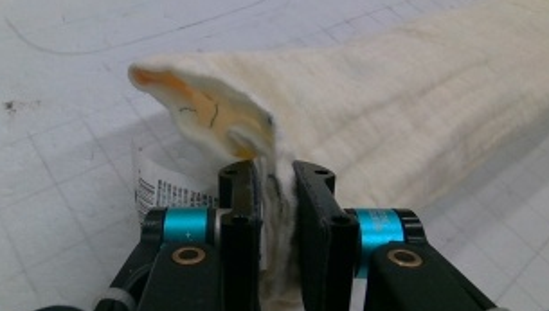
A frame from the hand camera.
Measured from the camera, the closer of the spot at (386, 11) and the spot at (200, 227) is the spot at (200, 227).
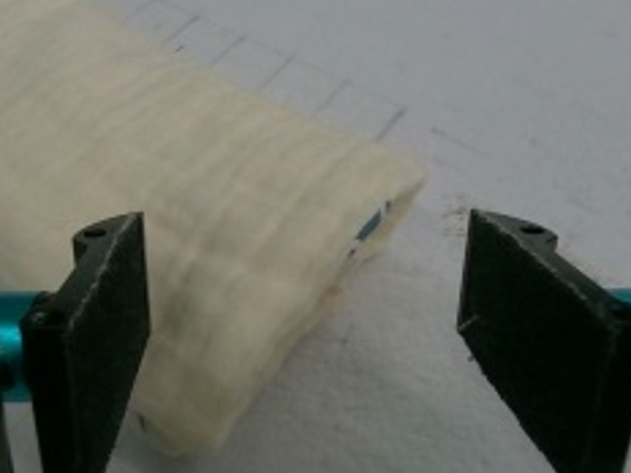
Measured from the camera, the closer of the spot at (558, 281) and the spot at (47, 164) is the spot at (558, 281).
